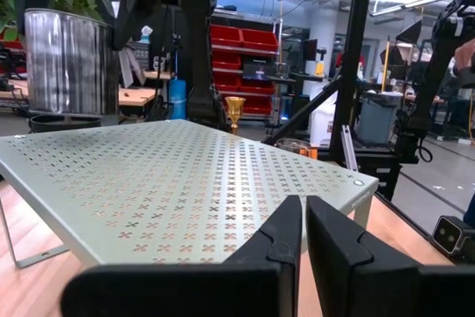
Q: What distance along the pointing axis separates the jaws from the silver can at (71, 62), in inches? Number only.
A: 6.6
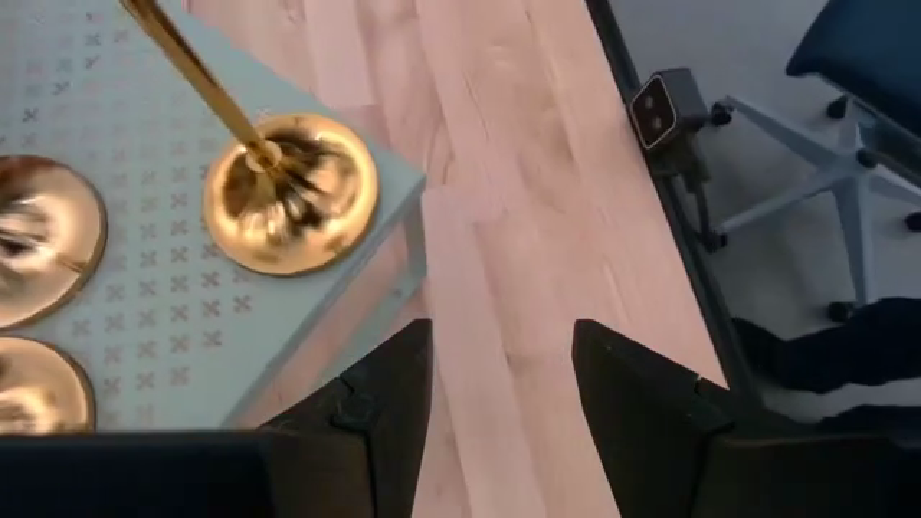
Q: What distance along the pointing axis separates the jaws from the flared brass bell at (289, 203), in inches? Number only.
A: 2.8
